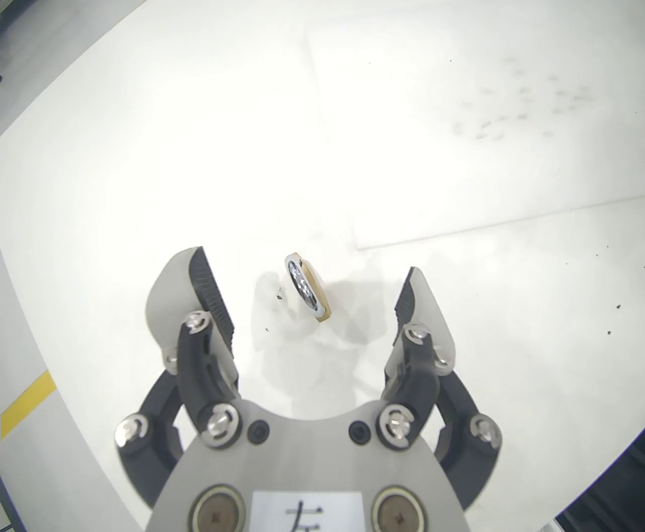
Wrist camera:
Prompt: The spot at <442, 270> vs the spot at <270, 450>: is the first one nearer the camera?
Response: No.

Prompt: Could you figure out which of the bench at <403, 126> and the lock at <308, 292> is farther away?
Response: The bench.

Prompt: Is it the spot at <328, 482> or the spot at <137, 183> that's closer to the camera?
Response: The spot at <328, 482>.

